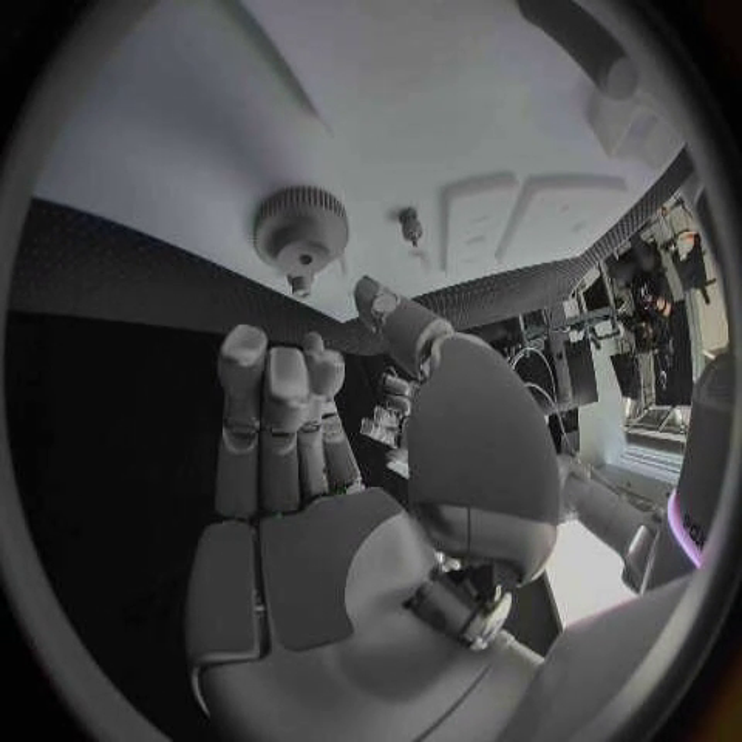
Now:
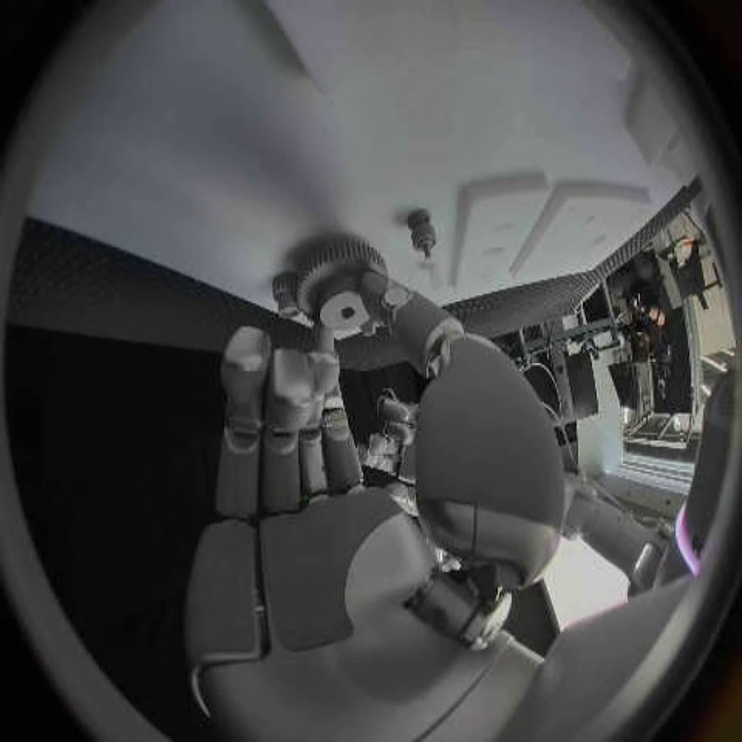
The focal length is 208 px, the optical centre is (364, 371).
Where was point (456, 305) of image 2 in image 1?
[450, 289]
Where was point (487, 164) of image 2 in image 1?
[461, 169]
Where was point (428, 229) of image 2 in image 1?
[416, 224]
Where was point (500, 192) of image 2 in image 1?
[474, 191]
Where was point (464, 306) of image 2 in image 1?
[457, 291]
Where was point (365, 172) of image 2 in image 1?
[360, 181]
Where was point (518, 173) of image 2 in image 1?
[491, 174]
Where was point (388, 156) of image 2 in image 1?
[378, 169]
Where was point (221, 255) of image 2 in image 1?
[241, 248]
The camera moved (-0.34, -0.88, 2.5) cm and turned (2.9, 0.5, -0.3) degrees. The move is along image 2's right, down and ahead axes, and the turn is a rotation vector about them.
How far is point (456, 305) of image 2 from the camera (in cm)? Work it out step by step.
In image 1: (450, 289)
Lens distortion: too large to triangulate
Depth: about 26.4 cm
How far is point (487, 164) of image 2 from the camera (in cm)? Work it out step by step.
In image 1: (461, 169)
Lens distortion: too large to triangulate
Depth: about 7.0 cm
